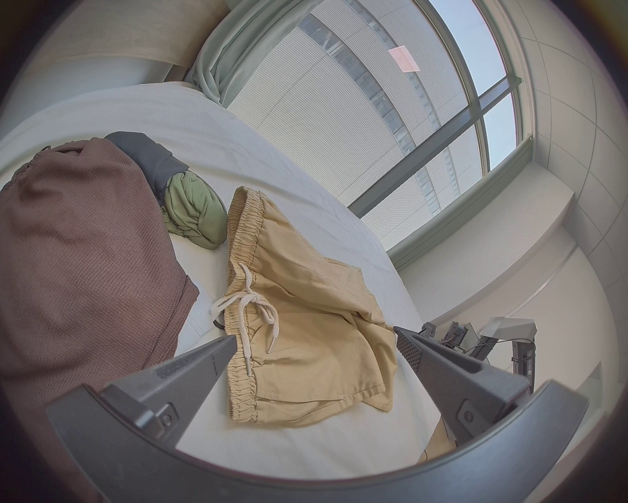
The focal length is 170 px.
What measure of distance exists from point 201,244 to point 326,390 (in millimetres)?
284

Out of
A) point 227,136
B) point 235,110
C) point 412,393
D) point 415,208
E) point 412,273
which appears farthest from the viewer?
point 412,273

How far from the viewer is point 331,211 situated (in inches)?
34.85

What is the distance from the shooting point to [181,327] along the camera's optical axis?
12.5cm

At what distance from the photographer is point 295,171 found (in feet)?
2.91

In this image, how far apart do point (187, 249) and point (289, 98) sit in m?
1.14

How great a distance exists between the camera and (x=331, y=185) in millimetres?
1368

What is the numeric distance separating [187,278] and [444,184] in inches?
82.39

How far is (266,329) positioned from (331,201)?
985 mm

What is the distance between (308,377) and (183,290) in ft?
0.65

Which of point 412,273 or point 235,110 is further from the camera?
point 412,273

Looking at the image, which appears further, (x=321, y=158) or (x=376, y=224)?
(x=376, y=224)

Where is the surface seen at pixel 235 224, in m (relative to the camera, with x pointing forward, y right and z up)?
(0.238, -0.115, 0.040)

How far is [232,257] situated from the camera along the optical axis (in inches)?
7.92

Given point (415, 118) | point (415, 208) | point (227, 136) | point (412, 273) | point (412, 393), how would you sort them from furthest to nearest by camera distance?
point (412, 273) → point (415, 208) → point (415, 118) → point (227, 136) → point (412, 393)

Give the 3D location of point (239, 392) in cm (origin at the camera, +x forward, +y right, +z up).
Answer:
(13.3, -7.4, -14.4)

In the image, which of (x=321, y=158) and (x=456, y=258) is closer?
(x=321, y=158)

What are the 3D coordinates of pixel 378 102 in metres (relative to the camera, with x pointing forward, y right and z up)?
(0.913, 0.469, 1.052)

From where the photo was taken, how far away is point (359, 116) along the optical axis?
3.206ft

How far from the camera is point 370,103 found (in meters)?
0.91

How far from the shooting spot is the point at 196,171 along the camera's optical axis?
0.28 m

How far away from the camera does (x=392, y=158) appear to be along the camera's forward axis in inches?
49.30

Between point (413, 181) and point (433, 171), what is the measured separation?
253mm
